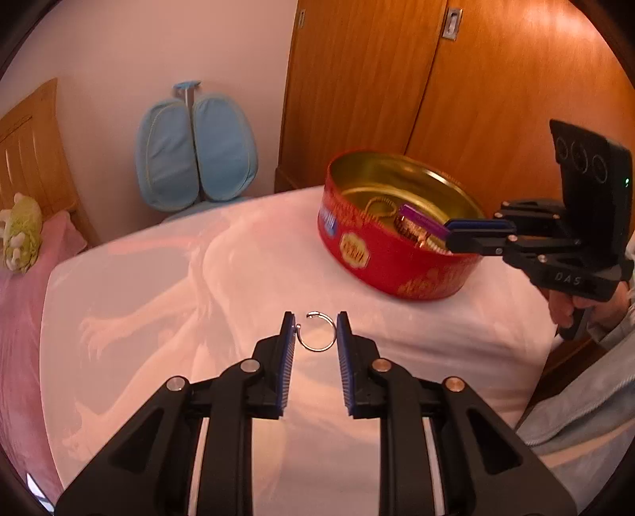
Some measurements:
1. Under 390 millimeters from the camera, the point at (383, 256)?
Yes
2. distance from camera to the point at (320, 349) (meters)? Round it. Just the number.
0.23
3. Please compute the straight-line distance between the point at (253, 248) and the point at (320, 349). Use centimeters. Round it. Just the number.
16
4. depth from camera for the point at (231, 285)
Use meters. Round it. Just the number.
0.26
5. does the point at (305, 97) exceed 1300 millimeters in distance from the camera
No
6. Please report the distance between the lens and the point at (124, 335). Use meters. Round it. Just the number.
0.19
